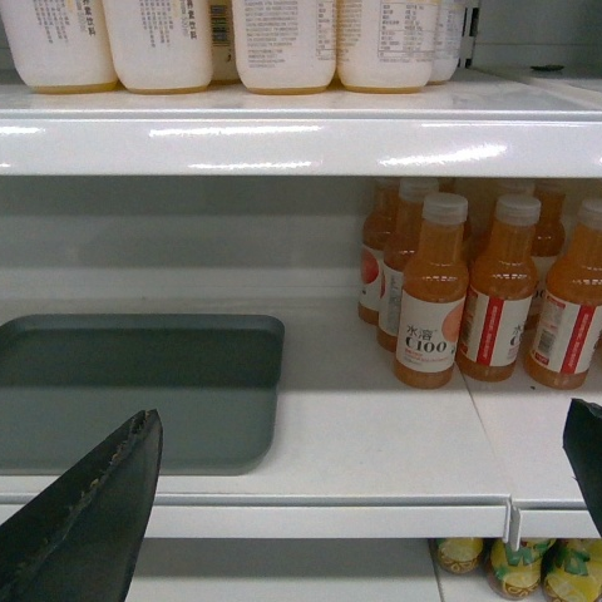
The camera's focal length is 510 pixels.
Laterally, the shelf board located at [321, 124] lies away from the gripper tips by 1.0 cm to the left.
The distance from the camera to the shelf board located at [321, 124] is 26.9 cm.
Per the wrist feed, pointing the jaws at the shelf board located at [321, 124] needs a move up.
